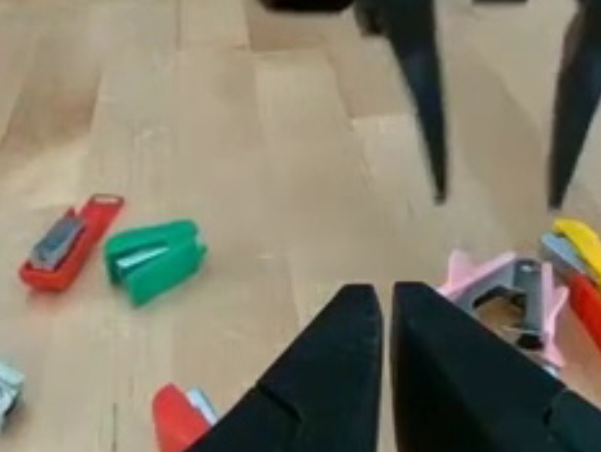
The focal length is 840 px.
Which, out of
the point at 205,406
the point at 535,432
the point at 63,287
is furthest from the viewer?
the point at 63,287

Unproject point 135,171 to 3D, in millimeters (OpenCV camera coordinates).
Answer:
(-87, -29, 442)

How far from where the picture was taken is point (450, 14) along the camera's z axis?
60.5 cm

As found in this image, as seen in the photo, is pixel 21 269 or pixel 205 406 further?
pixel 21 269

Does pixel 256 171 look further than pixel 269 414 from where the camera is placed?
Yes

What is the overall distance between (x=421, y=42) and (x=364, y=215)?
123mm

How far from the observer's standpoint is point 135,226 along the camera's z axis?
40.2cm

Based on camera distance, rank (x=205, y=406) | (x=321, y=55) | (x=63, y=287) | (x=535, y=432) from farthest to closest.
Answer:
(x=321, y=55), (x=63, y=287), (x=205, y=406), (x=535, y=432)

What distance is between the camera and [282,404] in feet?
0.235

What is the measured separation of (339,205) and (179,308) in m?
0.102

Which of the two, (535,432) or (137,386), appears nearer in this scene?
(535,432)

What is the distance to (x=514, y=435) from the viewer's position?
0.219 ft

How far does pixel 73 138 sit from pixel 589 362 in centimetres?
30.3

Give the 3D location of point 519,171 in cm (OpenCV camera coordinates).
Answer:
(11.3, -2.8, 42.9)

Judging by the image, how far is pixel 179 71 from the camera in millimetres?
541

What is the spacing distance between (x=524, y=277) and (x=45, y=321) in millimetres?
192

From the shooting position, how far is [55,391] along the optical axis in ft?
1.031

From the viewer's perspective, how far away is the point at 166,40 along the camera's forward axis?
0.587 m

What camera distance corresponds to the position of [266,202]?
41.5 cm

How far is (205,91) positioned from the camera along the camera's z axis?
1.701 feet

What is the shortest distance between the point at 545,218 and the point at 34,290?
234mm

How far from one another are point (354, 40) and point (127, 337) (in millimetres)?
313

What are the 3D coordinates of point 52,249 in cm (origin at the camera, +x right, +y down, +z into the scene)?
(-10.9, 1.0, 36.8)
